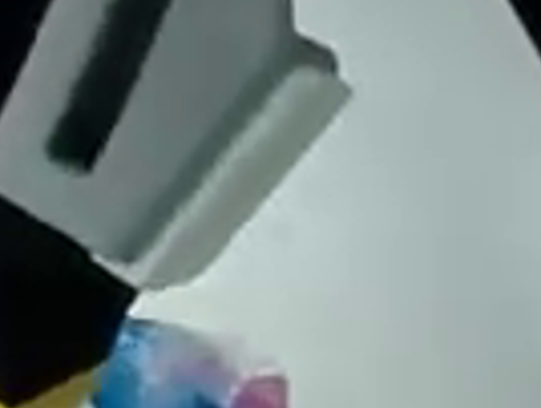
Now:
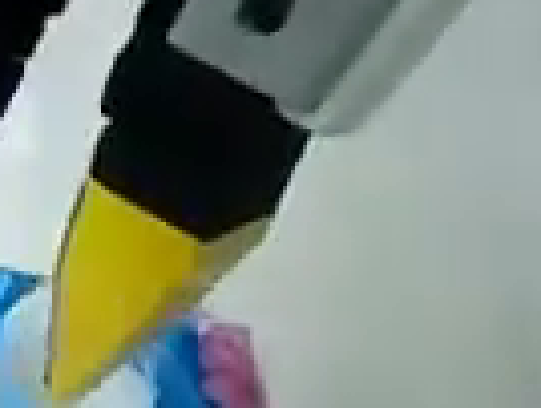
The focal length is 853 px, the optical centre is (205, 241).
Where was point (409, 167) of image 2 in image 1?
[338, 246]
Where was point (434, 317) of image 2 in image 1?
[360, 383]
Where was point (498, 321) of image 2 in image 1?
[419, 382]
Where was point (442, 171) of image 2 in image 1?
[368, 248]
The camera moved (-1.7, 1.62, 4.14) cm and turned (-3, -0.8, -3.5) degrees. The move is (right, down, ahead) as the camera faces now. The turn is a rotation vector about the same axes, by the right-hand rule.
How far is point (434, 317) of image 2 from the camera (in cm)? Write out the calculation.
In image 1: (360, 383)
Lens distortion: too large to triangulate
Estimated depth ≈ 28.9 cm
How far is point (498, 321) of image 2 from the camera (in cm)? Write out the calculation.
In image 1: (419, 382)
Lens distortion: too large to triangulate
Estimated depth ≈ 28.9 cm
